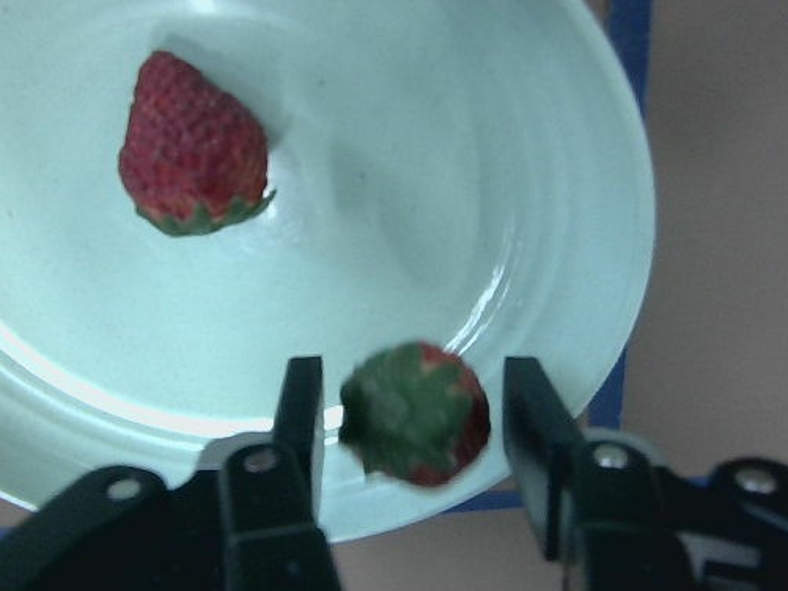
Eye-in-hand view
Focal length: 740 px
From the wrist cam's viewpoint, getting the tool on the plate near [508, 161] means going up.
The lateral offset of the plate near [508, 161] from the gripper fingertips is 2.1 cm to the right.
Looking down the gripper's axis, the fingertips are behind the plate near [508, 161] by 2.1 cm.
